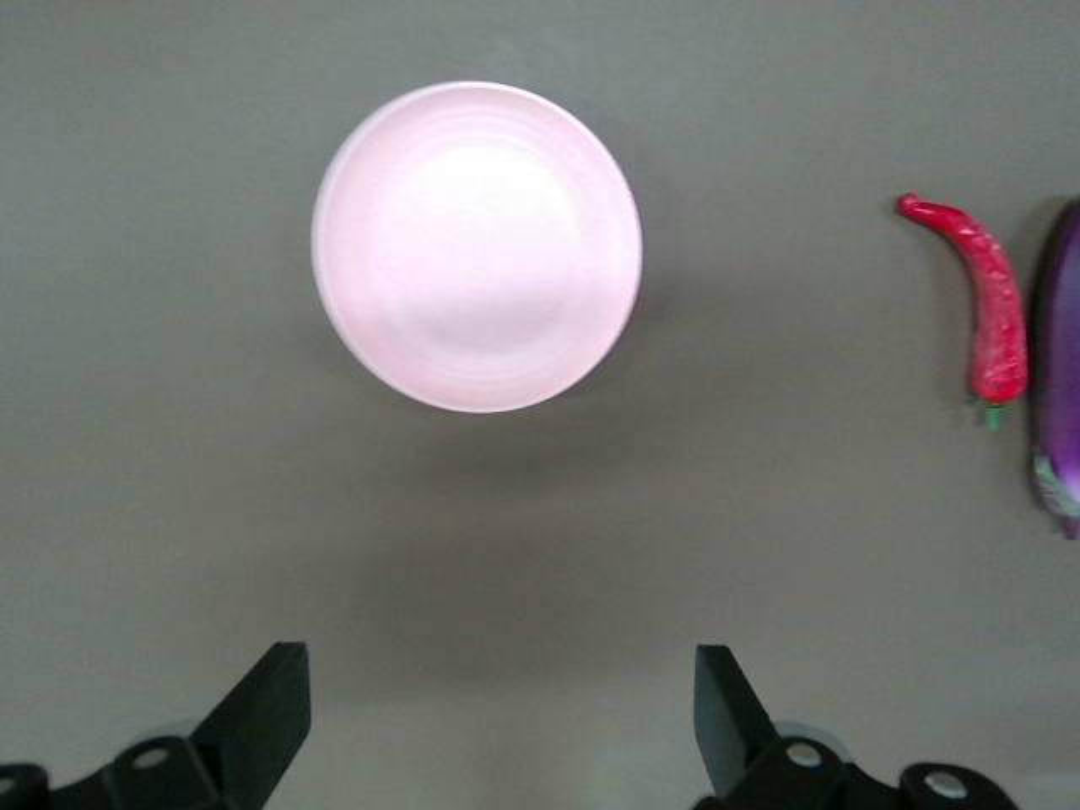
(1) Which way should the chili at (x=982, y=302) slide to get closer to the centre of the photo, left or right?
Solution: left
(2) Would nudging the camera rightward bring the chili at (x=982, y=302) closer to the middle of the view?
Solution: yes
